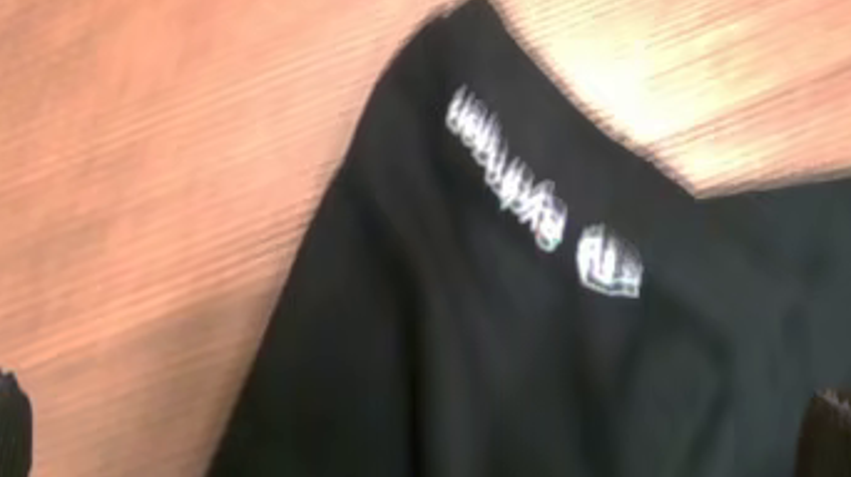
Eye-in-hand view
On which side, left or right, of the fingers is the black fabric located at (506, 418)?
right
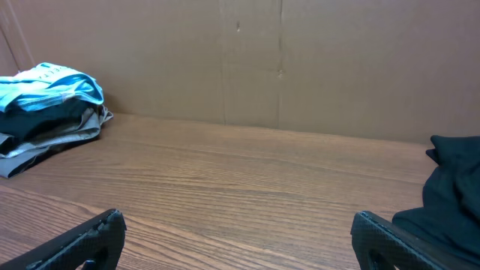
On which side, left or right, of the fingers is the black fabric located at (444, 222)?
right
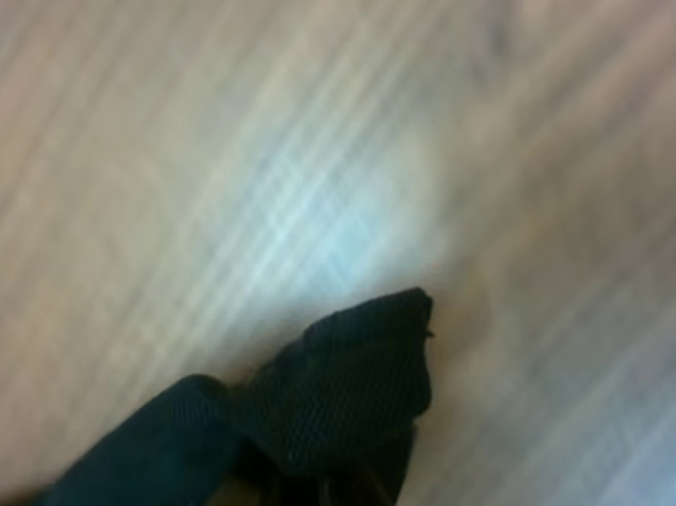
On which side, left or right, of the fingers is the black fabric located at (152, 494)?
left
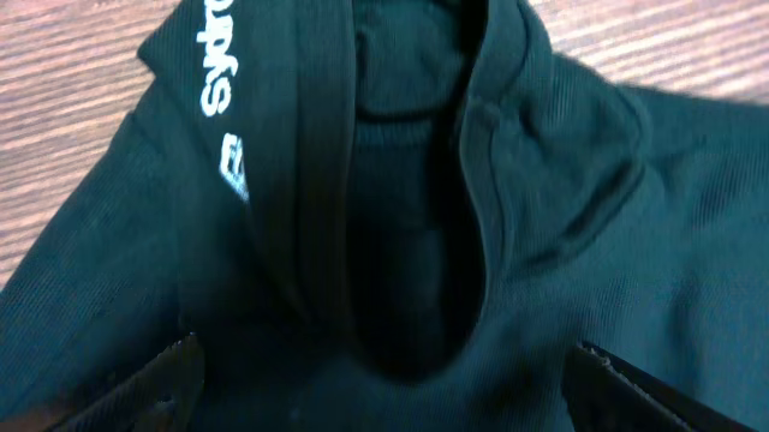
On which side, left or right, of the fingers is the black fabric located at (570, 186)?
right
